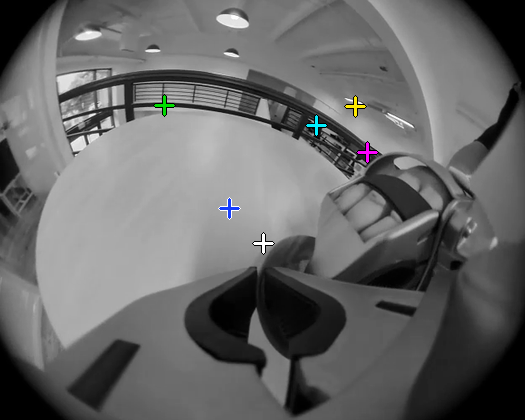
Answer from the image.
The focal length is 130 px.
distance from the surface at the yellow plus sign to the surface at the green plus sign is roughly 803.1 cm
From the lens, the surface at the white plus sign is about 17.7 cm away.
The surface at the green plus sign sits 56.8 cm from the camera.
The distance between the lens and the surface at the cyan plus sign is 469.8 cm.
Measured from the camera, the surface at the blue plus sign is 19.7 cm away.
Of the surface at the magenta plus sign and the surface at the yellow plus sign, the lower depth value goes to the surface at the magenta plus sign.
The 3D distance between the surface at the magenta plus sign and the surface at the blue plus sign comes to 183.7 cm.
